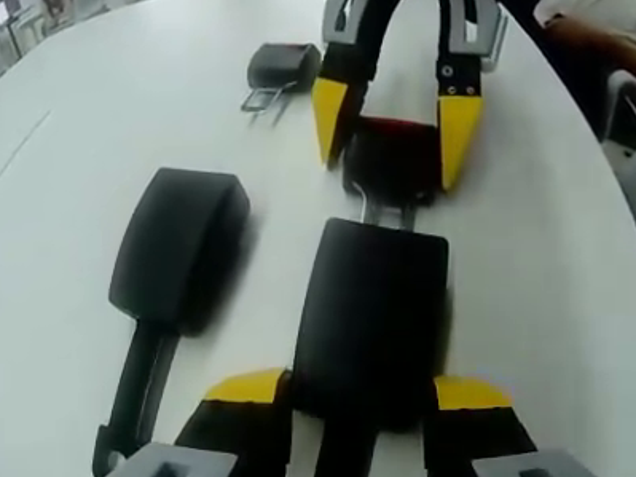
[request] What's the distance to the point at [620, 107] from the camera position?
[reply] 55.1 centimetres
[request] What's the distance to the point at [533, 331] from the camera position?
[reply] 12.5 centimetres
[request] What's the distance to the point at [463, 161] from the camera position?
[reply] 18.5 centimetres
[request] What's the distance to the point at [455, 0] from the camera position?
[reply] 13.1 centimetres
